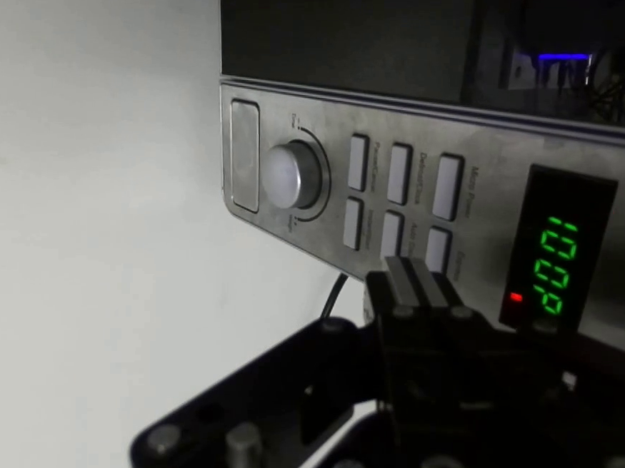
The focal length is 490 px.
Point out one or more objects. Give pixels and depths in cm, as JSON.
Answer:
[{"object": "round knob", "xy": [291, 176], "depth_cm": 22.1}, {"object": "display", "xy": [558, 253], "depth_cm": 14.8}]

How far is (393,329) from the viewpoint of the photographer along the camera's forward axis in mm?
117

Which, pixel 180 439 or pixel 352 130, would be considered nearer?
pixel 180 439

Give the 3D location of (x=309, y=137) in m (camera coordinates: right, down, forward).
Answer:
(-0.001, -0.044, 0.223)

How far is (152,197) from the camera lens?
0.282 metres

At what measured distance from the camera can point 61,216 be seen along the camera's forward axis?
252 mm

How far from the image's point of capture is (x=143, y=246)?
28.7 cm

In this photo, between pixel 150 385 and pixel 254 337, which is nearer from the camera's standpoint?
pixel 150 385

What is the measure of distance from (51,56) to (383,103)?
15.8 cm

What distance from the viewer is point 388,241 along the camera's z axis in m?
0.198

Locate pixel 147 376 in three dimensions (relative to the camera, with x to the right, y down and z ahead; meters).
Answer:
(-0.107, 0.092, 0.317)

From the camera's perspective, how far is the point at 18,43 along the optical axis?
21.7 cm

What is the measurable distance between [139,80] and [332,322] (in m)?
0.194

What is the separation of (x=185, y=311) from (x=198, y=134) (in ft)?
0.379

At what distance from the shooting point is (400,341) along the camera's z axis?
11.0cm

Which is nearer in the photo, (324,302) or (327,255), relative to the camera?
(327,255)

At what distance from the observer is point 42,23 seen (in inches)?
8.70

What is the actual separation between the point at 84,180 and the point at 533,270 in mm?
216
